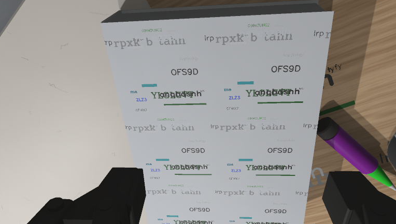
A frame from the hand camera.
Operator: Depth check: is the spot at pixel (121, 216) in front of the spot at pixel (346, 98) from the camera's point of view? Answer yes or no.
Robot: Yes
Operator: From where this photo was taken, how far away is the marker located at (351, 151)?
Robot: 22.6 cm
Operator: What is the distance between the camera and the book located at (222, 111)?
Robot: 19.8 cm
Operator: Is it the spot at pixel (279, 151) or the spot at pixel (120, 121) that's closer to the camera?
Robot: The spot at pixel (279, 151)
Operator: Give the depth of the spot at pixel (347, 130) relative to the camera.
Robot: 23.6 cm
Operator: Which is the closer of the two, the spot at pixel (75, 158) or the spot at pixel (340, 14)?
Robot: The spot at pixel (340, 14)
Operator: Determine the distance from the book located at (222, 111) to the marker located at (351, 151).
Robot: 10.9 cm
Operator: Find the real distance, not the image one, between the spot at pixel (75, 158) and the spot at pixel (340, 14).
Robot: 25.1 cm
